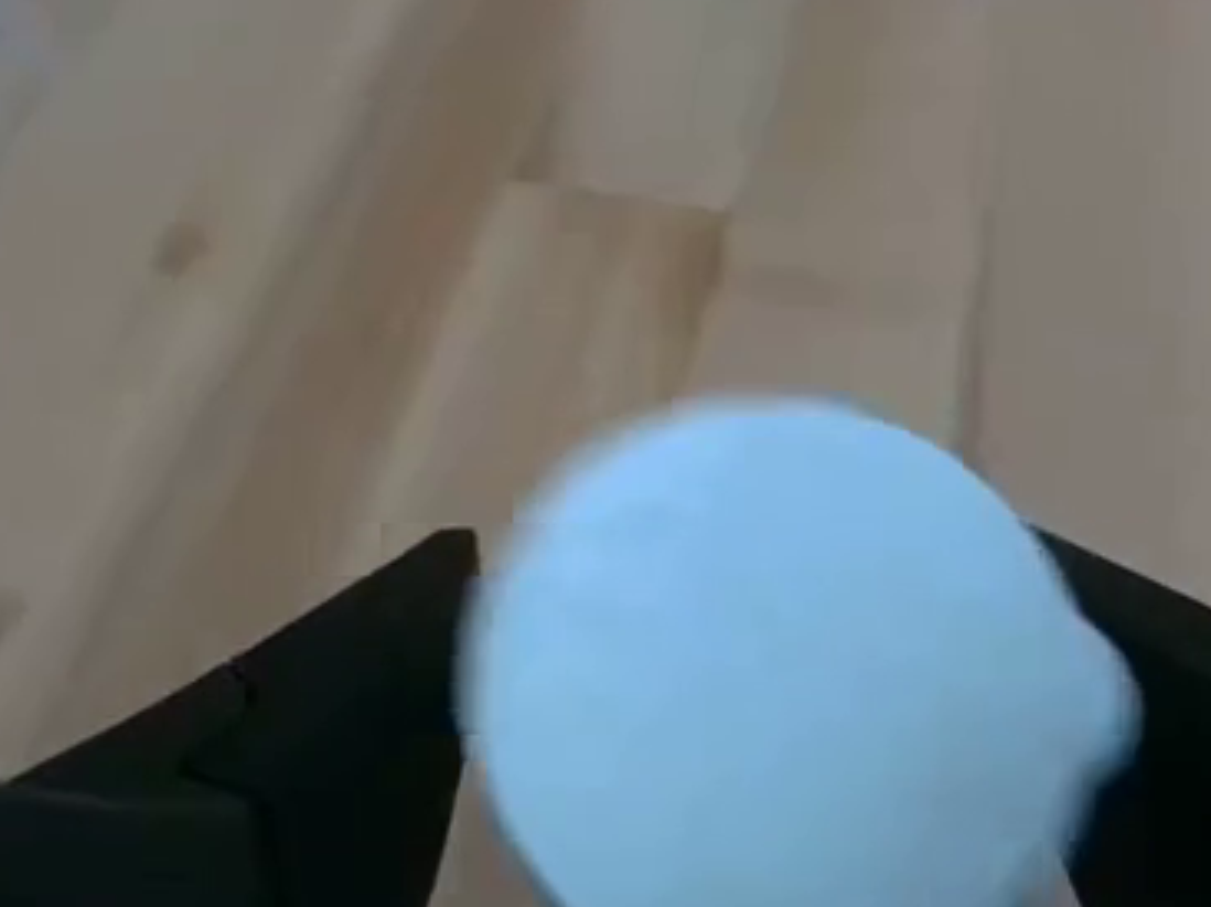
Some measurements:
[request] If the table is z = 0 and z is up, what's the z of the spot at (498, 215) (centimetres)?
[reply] Its height is 0.0 cm.
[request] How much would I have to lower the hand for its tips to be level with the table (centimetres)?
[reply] The drop is 4.5 cm.
